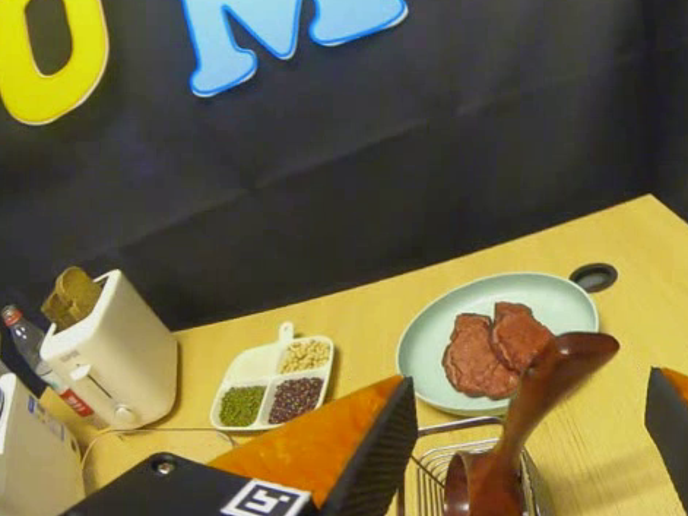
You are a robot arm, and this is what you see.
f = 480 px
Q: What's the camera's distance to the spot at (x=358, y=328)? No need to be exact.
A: about 575mm
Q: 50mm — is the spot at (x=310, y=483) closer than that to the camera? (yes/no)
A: no
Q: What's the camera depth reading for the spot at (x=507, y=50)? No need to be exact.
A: about 541mm
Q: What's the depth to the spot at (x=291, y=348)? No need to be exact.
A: about 579mm
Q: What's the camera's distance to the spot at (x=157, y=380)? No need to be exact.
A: about 570mm
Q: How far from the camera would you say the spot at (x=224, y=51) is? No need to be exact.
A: about 601mm
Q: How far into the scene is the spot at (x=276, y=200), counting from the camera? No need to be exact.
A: about 688mm
